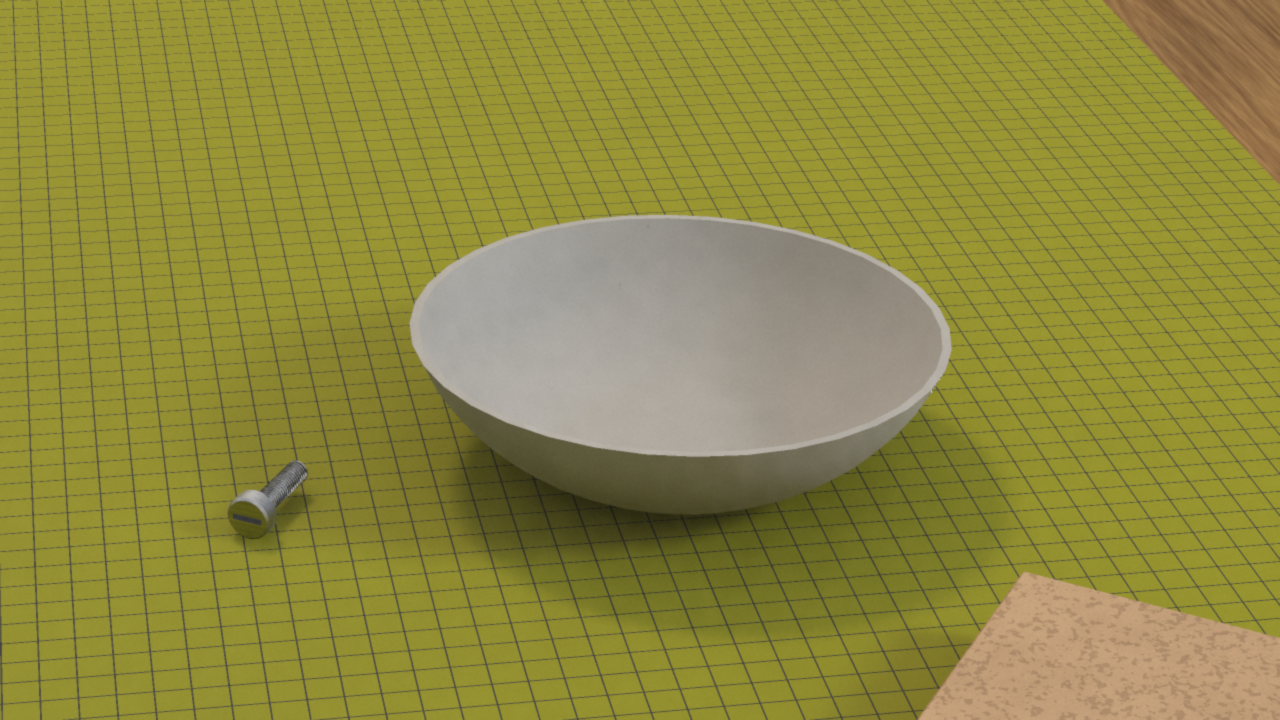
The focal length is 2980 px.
What's the z-distance of the spot at (105, 258) from the camera?
A. 691 mm
B. 1154 mm
C. 1927 mm
D. 414 mm
B
Using depth, how far is the spot at (105, 258) from the bowl @ (679, 358)?
A. 115 mm
B. 238 mm
B
Check whether the distance from the camera to the bowl @ (679, 358) exceeds 500 mm.
A. No
B. Yes
B
I need the actual distance from the spot at (830, 186) to the bolt @ (263, 503), not the on-screen one.
A. 199 mm
B. 654 mm
C. 361 mm
C
Of the spot at (989, 706) and the spot at (798, 247), which has the smaller depth?
A. the spot at (798, 247)
B. the spot at (989, 706)
B
